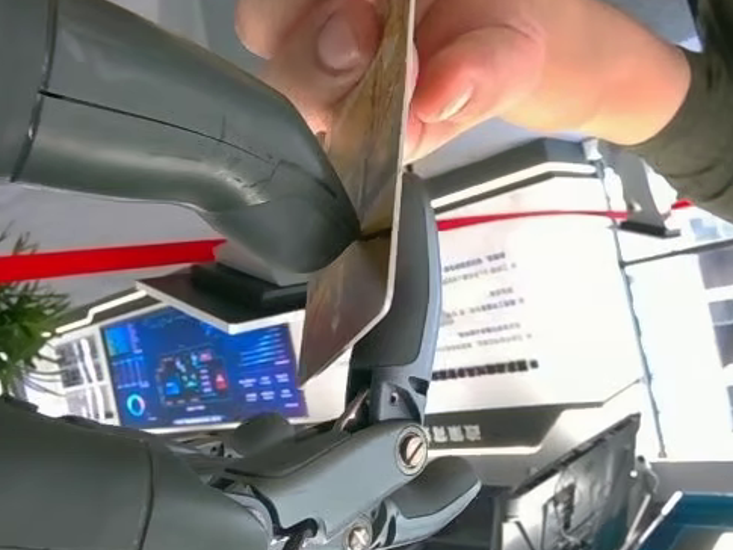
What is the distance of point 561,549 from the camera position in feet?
9.926

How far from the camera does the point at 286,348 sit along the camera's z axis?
22.406 feet

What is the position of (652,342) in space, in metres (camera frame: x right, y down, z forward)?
(2.459, 0.587, 5.669)

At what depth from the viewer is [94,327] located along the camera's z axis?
8.632 m

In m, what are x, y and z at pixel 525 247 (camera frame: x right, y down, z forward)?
(1.269, -0.217, 5.301)

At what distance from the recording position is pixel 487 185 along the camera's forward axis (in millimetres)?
5483

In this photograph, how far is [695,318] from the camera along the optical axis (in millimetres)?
5502

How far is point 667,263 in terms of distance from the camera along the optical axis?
5.615m

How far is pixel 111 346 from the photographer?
27.928 ft

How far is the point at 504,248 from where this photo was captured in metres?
5.392

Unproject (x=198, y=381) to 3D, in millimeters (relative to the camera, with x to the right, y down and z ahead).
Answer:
(-1993, 1269, 7600)

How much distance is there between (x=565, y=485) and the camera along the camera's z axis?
294.8 centimetres
